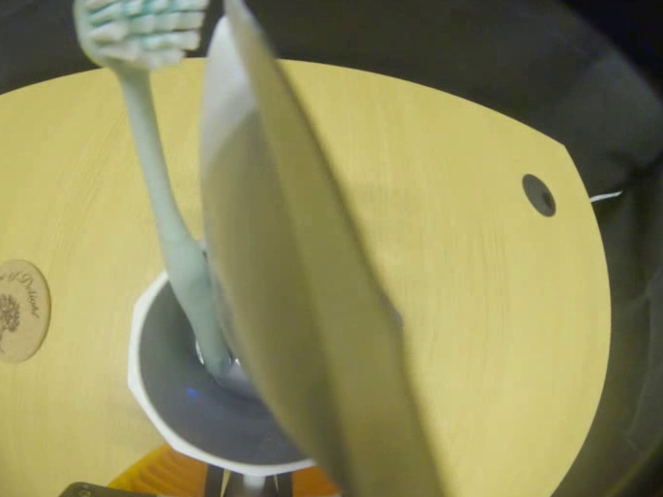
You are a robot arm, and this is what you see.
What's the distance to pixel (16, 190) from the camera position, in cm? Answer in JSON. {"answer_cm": 18.3}
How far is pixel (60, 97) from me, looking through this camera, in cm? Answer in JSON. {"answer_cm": 23.7}
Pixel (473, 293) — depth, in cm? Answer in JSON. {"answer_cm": 23.5}
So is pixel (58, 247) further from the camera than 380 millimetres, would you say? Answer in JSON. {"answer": false}
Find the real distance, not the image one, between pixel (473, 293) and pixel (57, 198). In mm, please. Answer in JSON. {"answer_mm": 365}
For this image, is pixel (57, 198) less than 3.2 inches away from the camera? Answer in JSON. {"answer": false}
